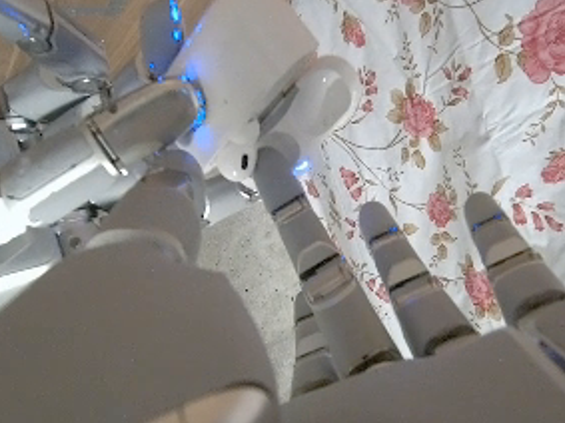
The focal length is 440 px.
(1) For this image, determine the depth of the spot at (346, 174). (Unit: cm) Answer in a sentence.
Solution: The depth of the spot at (346, 174) is 73.0 cm.
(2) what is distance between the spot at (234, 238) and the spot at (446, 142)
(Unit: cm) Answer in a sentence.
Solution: The estimated distance from the spot at (446, 142) to the spot at (234, 238) is 44.1 cm.
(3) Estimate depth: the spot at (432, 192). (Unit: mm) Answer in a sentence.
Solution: The distance between the lens and the spot at (432, 192) is 640 mm.
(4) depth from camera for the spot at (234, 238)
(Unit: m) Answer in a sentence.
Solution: The camera is separated from the spot at (234, 238) by 0.872 m.
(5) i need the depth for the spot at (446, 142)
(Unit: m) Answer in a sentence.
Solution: In this image, the depth of the spot at (446, 142) is roughly 0.592 m.
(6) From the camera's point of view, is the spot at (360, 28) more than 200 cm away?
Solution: no
